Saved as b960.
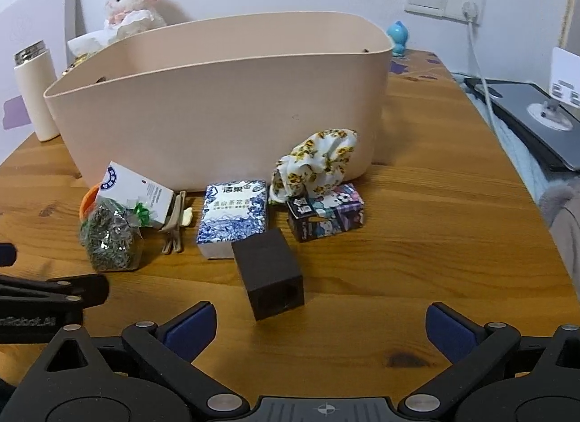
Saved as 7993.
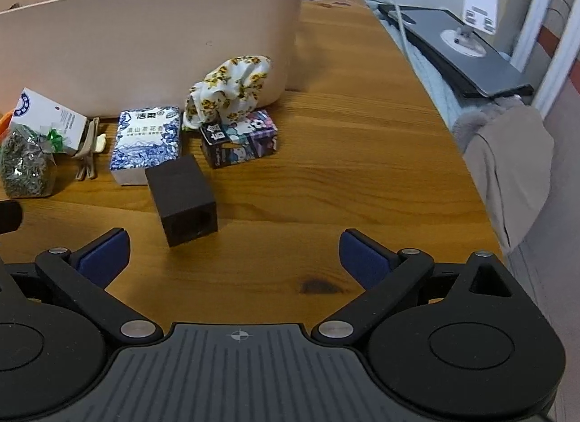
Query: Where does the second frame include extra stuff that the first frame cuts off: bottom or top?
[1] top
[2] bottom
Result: 2
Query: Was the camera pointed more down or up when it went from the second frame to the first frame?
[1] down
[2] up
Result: 2
